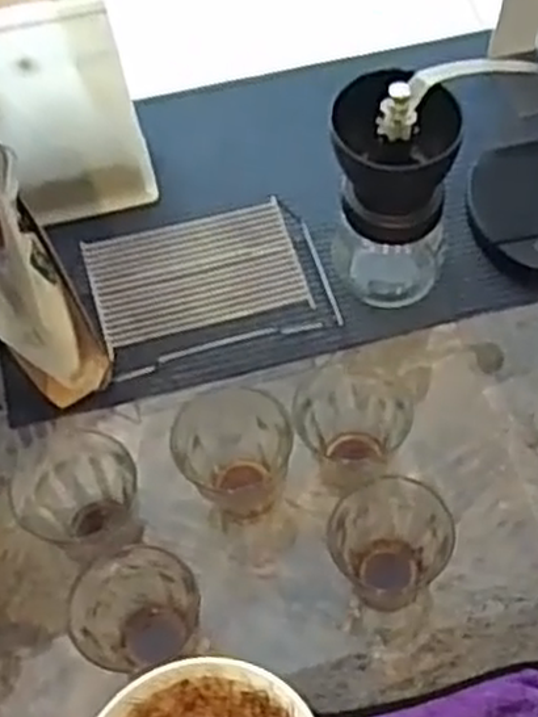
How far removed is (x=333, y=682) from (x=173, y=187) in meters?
0.45

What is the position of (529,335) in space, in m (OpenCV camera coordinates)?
(0.207, -0.019, 0.740)

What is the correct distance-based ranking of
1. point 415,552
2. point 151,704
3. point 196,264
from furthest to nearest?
point 196,264 → point 415,552 → point 151,704

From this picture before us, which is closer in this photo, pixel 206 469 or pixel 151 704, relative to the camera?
pixel 151 704

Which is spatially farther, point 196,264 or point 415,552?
point 196,264

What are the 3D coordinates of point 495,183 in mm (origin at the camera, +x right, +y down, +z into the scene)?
(187, -142, 785)

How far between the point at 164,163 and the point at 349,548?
15.19 inches

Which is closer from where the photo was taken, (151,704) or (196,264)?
(151,704)

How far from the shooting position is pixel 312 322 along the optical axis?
0.75 meters

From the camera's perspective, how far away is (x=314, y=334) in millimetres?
745

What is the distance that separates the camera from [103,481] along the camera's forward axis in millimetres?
671

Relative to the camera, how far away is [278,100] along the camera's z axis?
848 mm

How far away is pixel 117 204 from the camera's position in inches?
32.43

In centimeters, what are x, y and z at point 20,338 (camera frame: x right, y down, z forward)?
(-17.7, -1.1, 71.7)

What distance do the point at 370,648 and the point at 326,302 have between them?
276 millimetres

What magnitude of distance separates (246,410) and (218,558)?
4.22 inches

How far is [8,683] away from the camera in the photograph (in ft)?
2.05

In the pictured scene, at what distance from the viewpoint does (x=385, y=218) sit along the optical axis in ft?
2.25

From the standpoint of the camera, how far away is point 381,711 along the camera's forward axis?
0.59 meters

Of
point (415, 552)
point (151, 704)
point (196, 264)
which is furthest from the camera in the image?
point (196, 264)

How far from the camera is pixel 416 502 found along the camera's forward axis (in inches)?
24.83

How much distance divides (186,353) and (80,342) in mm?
77

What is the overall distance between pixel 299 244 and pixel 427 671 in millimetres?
355
